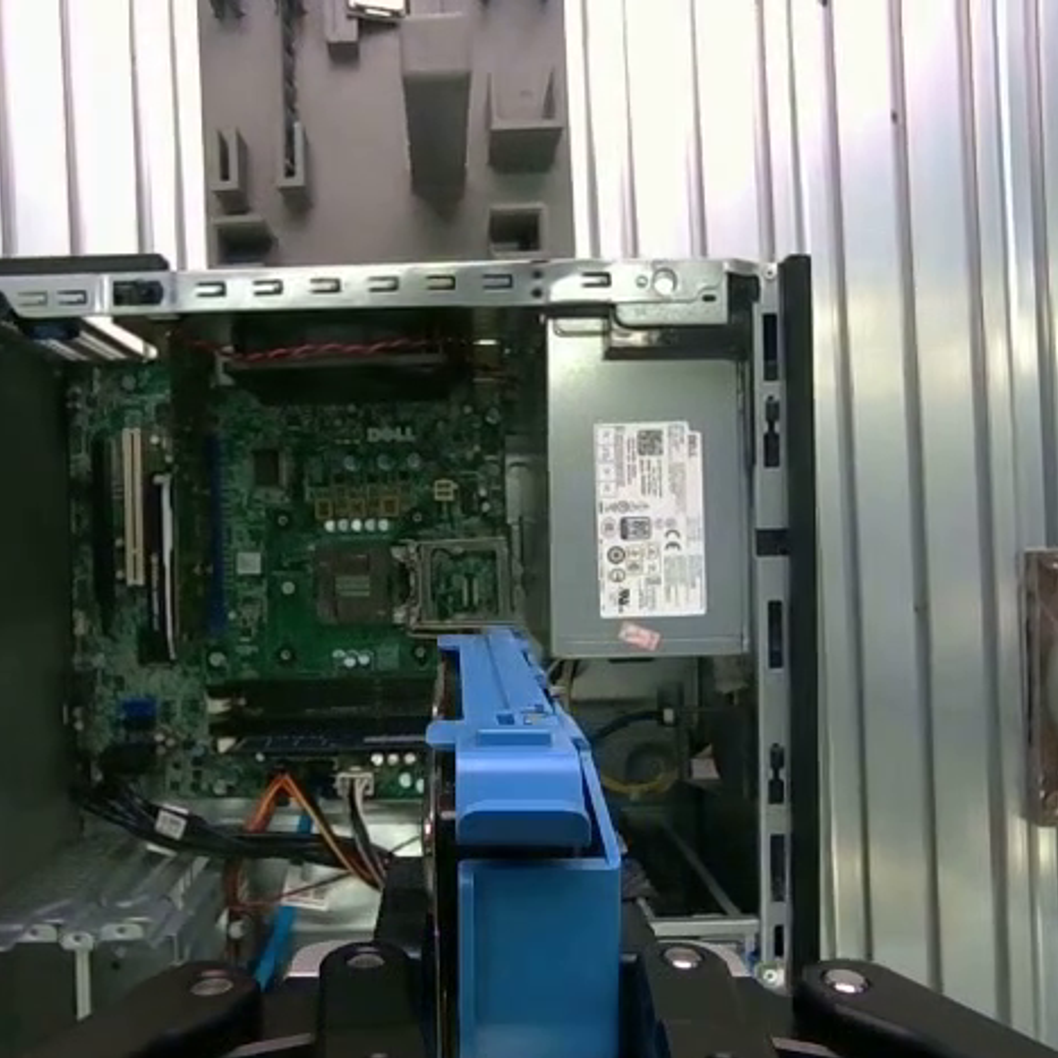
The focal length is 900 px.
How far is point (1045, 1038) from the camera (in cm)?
52.9
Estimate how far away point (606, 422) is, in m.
0.358
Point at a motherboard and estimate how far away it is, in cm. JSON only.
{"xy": [286, 526], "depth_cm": 49.9}
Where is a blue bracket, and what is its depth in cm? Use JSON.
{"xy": [538, 918], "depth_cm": 11.7}
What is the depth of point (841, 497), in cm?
52.2
